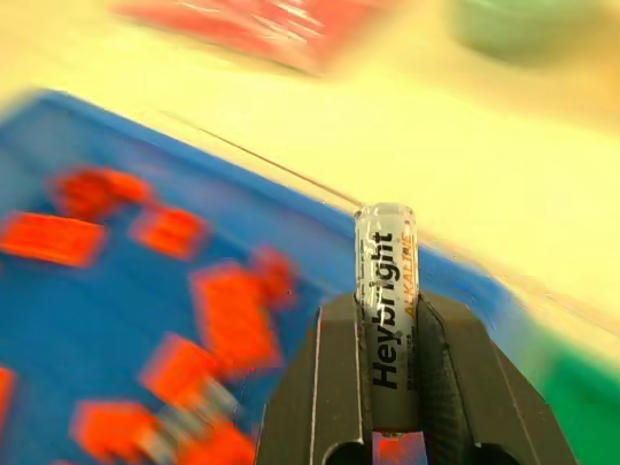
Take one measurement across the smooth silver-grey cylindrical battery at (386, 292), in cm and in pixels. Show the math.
Physical span ≈ 4.6 cm
Edges: (386, 203), (388, 431)
Span in the image = √((388 − 386)² + (431 − 203)²) = 228 px
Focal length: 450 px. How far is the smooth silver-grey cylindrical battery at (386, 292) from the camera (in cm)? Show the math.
Depth = focal length × physical span / span in the image = 450 × 4.6 / 228 = 9.1 cm
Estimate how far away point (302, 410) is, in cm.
6.2
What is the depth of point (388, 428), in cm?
8.0
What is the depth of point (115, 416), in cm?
22.2
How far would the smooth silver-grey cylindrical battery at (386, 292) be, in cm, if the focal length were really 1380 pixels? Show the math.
Depth = focal length × physical span / span in the image = 1380 × 4.6 / 228 = 27.8 cm
